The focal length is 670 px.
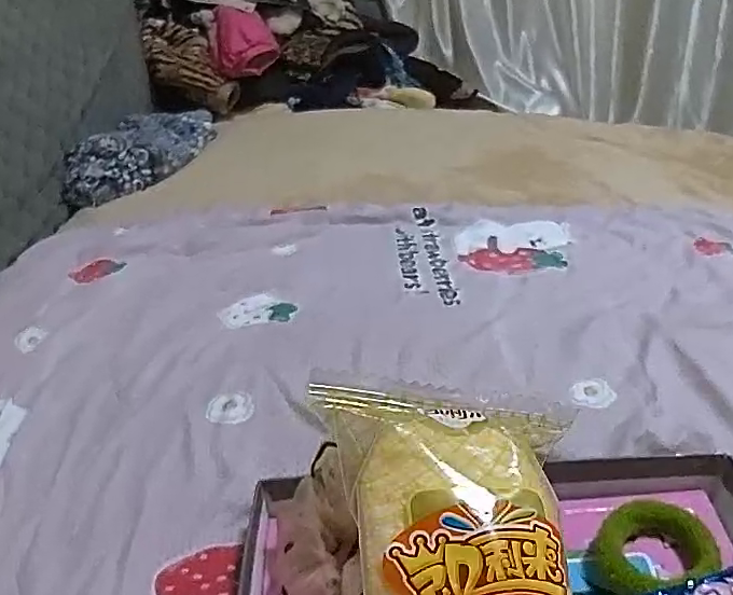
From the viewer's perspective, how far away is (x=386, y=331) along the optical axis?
56.7 centimetres

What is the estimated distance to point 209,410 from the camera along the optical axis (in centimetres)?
48.2

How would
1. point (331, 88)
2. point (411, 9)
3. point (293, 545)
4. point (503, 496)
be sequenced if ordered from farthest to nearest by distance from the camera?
point (411, 9) > point (331, 88) > point (293, 545) > point (503, 496)

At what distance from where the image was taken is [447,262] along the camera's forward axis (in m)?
0.70

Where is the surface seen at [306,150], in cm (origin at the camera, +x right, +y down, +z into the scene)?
(-11.5, -27.4, 121.5)

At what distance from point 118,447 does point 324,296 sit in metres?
0.25

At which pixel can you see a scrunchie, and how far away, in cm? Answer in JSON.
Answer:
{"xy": [318, 581], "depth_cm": 32.0}

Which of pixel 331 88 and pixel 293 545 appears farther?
pixel 331 88

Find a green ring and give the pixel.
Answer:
[647,549]

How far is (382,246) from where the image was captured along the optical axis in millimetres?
738

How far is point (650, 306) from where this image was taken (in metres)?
0.60

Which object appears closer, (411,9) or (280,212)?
(280,212)

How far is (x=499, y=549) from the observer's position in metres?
0.10

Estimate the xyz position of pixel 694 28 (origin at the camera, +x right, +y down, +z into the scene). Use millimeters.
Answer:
(1218, -1157, 2297)

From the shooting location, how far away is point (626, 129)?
1386 mm

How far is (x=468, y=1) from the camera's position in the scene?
7.273 feet

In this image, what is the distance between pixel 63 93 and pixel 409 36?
4.135ft

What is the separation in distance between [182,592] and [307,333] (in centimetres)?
26.8

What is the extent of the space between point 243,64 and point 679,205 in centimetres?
109.1
